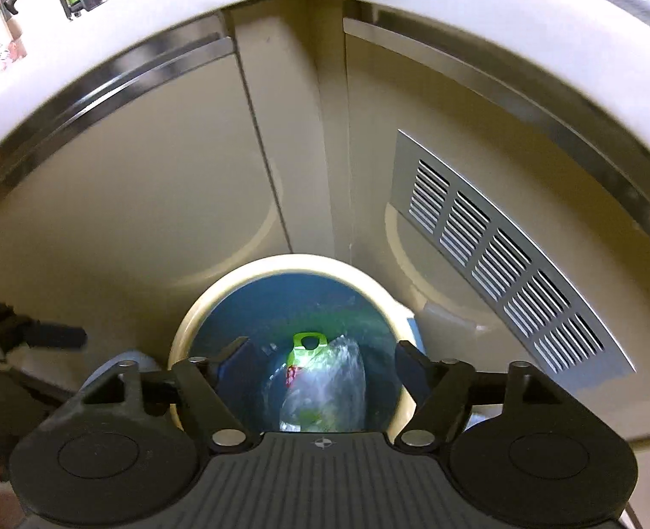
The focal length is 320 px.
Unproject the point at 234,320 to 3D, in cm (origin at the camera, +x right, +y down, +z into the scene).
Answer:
(-12.3, 7.5, 41.9)

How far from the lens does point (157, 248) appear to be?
30.8 centimetres

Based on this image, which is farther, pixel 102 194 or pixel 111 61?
pixel 102 194

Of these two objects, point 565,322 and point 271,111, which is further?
point 271,111

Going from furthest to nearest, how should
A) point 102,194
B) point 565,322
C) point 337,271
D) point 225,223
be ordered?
point 337,271, point 225,223, point 102,194, point 565,322

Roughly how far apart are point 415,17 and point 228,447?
214 mm

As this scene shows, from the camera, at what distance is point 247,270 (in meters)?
0.395

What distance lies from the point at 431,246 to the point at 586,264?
173 millimetres

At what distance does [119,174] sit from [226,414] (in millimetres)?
247

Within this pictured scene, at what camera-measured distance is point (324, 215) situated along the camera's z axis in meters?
0.456

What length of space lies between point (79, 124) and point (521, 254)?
0.342 meters

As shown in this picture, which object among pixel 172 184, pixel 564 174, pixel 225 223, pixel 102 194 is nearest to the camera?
pixel 564 174

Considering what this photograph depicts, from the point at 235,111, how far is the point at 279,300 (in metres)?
0.277

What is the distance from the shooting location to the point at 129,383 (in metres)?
0.071

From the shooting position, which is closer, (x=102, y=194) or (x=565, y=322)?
(x=565, y=322)

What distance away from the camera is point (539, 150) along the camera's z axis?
0.146 m

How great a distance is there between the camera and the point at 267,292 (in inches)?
16.98

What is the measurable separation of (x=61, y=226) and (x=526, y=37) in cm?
35.1

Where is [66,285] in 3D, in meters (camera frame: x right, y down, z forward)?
(-0.263, 0.020, 0.248)

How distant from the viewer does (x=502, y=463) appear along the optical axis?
0.043 meters

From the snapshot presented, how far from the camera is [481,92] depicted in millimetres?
154

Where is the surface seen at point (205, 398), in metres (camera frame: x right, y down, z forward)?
(-0.029, 0.033, 0.070)

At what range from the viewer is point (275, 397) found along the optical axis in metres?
0.545
